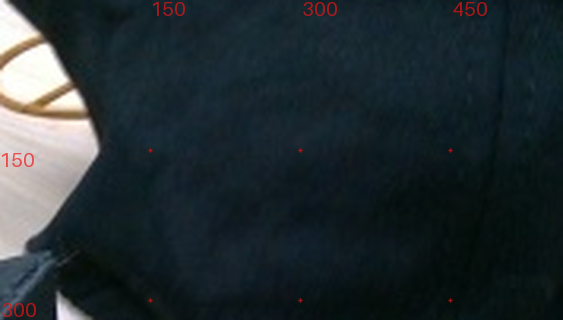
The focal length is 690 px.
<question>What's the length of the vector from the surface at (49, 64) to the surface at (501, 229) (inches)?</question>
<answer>~15.5 inches</answer>
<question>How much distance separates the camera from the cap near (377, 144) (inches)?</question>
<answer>4.8 inches.</answer>
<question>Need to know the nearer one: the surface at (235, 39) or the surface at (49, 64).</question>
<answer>The surface at (235, 39), it seems.</answer>
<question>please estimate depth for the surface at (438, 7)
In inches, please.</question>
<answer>Roughly 5.0 inches.</answer>
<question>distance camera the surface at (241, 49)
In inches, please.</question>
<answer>Close to 5.2 inches.</answer>
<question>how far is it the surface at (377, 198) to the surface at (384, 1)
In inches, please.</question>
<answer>Best guess: 1.4 inches.</answer>
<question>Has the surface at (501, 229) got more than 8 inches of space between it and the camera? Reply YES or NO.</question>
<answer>NO</answer>
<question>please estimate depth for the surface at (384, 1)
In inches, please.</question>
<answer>It's 5.0 inches away.</answer>
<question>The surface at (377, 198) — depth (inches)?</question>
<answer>Maybe 4.9 inches.</answer>
